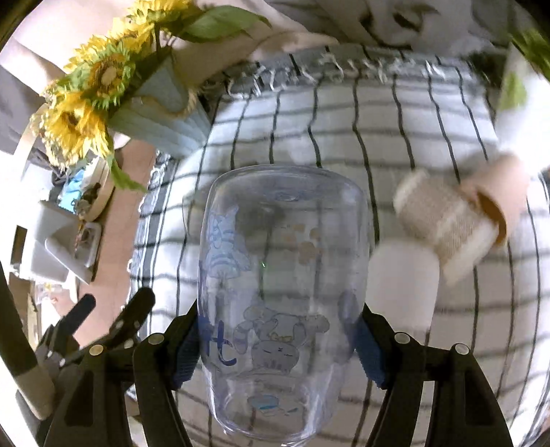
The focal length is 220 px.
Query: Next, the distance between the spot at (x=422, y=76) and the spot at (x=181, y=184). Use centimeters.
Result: 42 cm
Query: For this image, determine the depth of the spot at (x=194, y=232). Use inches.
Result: 11 in
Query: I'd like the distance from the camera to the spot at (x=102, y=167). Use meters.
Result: 0.40 m
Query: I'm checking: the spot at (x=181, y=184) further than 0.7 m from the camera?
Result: no
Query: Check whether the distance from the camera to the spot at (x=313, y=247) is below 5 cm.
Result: no
